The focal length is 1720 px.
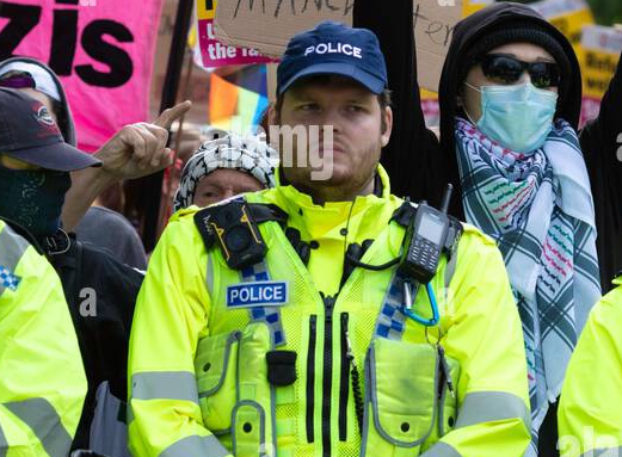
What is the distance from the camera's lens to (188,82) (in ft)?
27.6

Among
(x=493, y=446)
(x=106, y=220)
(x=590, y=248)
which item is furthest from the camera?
(x=106, y=220)

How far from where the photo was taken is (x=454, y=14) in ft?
20.5

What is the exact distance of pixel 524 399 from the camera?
4161mm

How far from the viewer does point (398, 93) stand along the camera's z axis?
16.1ft

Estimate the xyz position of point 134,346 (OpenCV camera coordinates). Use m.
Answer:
(-0.43, 0.29, 4.19)

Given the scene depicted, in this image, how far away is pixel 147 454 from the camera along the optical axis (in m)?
4.04

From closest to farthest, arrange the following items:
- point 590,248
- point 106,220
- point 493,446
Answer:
1. point 493,446
2. point 590,248
3. point 106,220

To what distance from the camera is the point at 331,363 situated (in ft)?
13.4

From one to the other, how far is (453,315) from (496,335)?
0.38 feet

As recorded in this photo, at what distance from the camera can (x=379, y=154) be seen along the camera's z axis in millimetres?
4492

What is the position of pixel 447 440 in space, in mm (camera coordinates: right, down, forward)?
(316, 493, 4001)

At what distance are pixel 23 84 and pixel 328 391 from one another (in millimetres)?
2034

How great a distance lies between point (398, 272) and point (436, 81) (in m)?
1.93

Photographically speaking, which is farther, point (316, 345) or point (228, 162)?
point (228, 162)

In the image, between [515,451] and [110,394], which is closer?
[515,451]

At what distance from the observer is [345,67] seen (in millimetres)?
4354

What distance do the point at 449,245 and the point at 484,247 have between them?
11cm

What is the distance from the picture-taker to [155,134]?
5490mm

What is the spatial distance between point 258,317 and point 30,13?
310 cm

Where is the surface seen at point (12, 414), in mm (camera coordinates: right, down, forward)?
(-695, 434, 3987)

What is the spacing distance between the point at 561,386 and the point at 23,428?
1.44m

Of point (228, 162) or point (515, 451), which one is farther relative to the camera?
point (228, 162)
